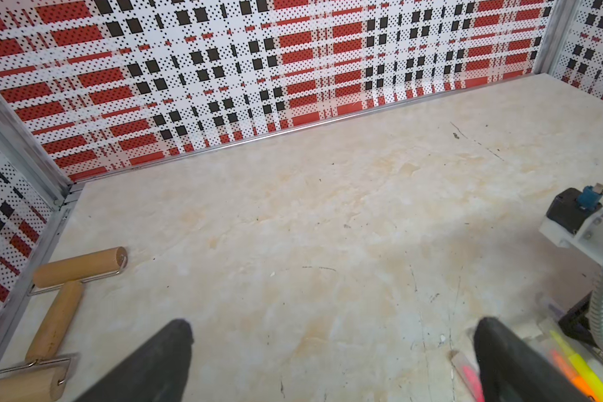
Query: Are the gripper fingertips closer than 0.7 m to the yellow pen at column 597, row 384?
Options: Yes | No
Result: Yes
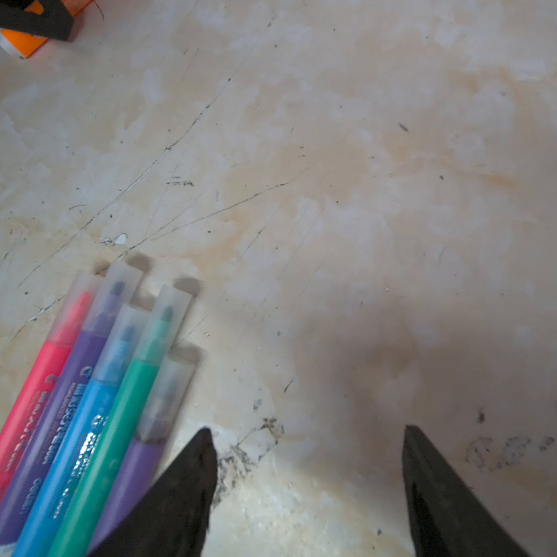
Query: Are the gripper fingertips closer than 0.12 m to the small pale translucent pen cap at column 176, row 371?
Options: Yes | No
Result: Yes
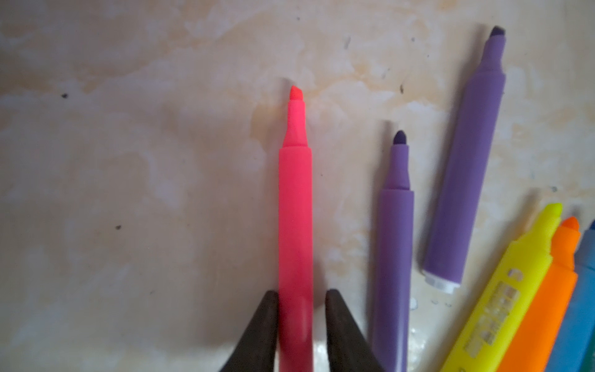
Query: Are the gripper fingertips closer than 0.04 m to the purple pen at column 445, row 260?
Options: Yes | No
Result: No
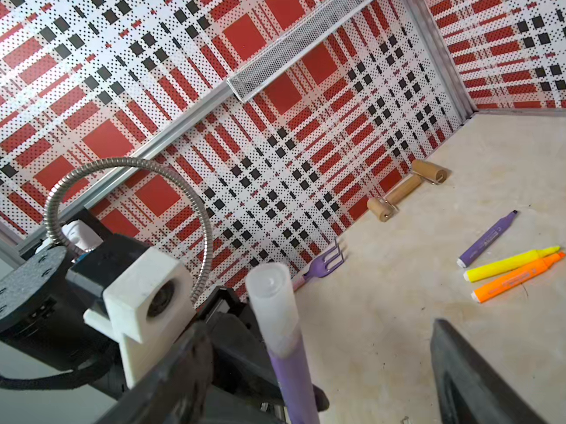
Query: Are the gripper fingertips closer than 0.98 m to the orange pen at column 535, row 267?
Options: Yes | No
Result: Yes
